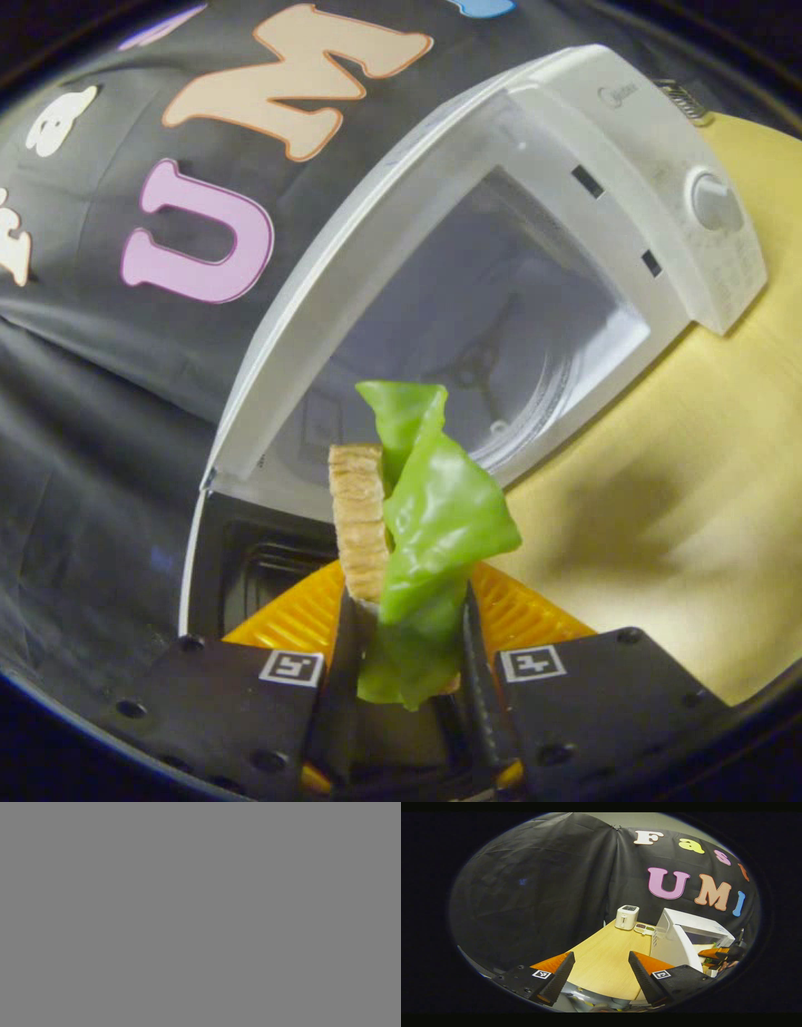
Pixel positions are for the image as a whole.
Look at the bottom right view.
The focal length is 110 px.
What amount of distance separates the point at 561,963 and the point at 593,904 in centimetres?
70.6

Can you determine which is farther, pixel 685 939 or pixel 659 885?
pixel 659 885

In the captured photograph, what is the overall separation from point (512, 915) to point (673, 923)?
0.653 metres

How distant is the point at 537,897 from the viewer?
43.7cm

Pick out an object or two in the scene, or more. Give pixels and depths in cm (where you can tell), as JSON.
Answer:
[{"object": "small dish", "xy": [644, 928], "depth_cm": 69.2}, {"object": "table", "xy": [606, 961], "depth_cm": 37.4}, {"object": "microwave", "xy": [688, 939]}, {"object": "toaster", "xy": [626, 917], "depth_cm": 61.9}]

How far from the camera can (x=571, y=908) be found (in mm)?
617

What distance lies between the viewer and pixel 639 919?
2.725 feet

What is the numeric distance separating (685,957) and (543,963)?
24.5 cm

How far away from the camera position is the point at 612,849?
0.685 metres

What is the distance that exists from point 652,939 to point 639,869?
586 millimetres

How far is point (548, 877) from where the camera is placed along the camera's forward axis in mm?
442

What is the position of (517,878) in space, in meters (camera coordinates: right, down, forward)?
(-0.365, -0.177, 0.319)

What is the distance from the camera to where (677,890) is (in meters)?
0.594

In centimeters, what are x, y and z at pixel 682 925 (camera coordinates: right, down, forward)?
(27.0, 4.4, 27.4)

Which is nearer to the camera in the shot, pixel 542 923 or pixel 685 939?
pixel 685 939

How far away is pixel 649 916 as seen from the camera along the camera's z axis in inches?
30.90

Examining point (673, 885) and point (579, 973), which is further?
point (673, 885)

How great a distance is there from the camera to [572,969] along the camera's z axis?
1.019ft
